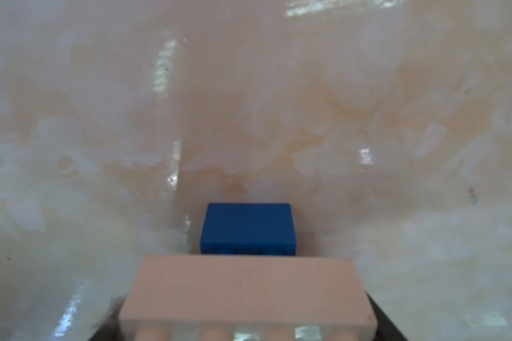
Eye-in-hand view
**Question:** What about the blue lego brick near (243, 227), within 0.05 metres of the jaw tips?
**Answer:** yep

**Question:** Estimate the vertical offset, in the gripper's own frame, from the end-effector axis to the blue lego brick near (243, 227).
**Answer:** 0.022 metres up

